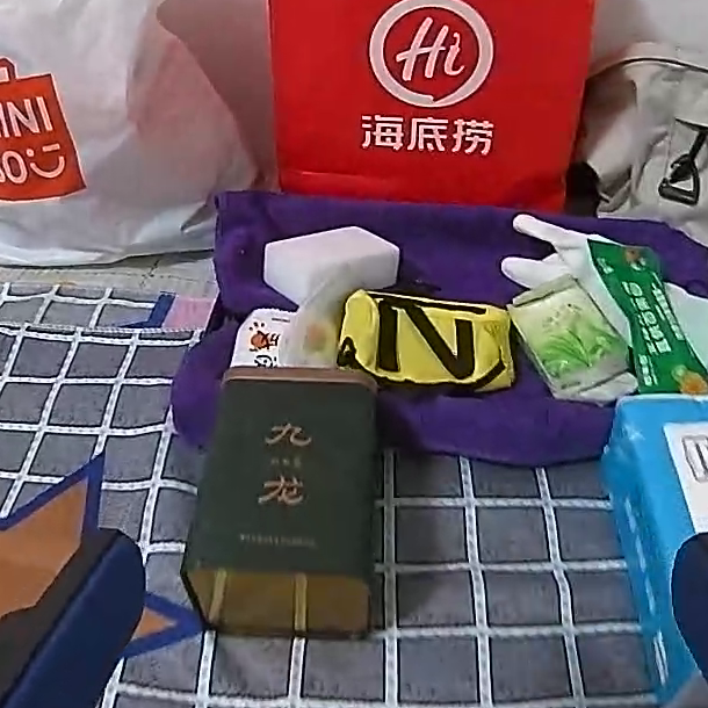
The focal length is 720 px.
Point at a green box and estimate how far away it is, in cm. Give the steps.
Pixel: (288, 506)
Opposite edges: (196, 500), (379, 503)
Span in pixels = √((379 − 196)² + (503 − 500)²) = 183 px
Actual span ≈ 7.9 cm
Distance from the camera = focal length × actual span ÷ span in pixels = 720 × 7.9 ÷ 183 = 31.1 cm
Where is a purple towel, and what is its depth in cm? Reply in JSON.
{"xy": [489, 431], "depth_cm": 38.1}
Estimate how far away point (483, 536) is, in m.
0.362
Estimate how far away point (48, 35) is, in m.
0.366
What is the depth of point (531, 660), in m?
0.309
